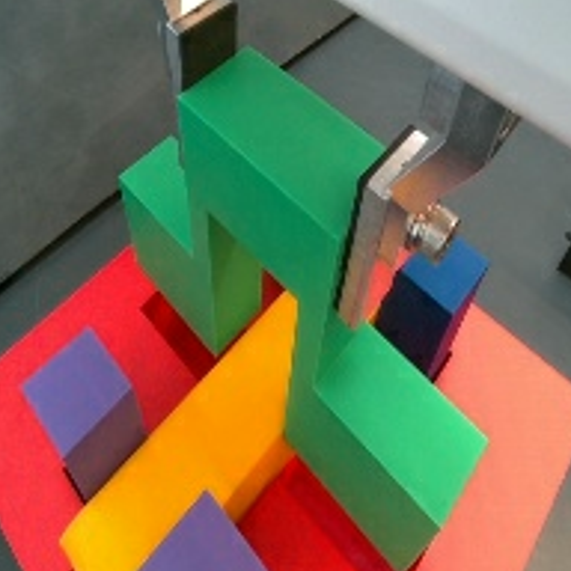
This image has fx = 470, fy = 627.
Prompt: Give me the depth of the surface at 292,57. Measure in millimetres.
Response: 480

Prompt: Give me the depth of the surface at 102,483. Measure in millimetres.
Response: 182

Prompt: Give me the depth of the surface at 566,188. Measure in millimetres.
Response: 403

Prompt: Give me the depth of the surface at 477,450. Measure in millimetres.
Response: 158

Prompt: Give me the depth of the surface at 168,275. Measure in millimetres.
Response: 218

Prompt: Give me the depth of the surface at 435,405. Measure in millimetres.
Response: 165

